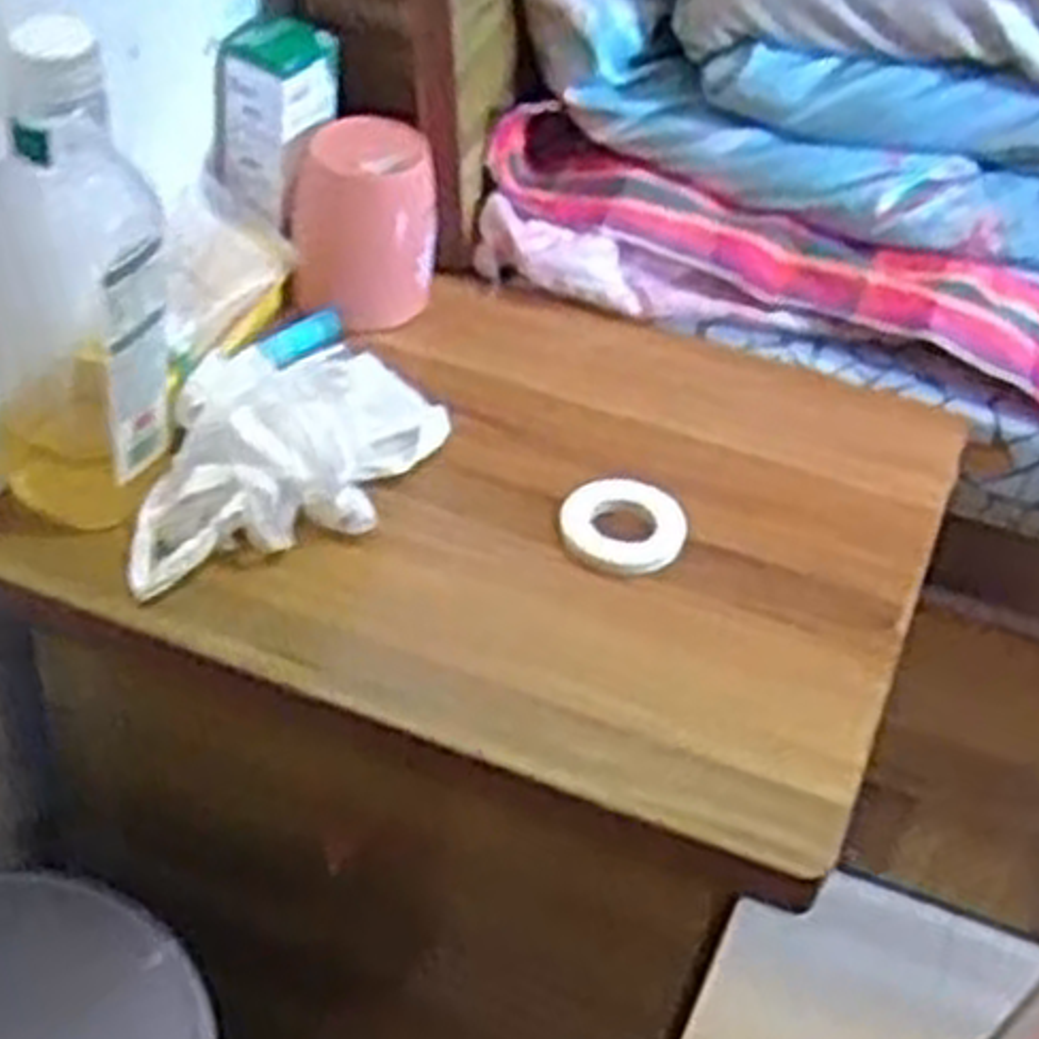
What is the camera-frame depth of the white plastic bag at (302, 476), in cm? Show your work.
Opposite edges: (133, 527), (452, 427)
Actual size parallel to the image plane ≈ 17.5 cm
Apparent size = √((452 - 133)² + (527 - 427)²) = 334 px
Focal length ≈ 1600 px
Depth = focal length · actual size / apparent size = 1600 · 17.5 / 334 = 83.8 cm
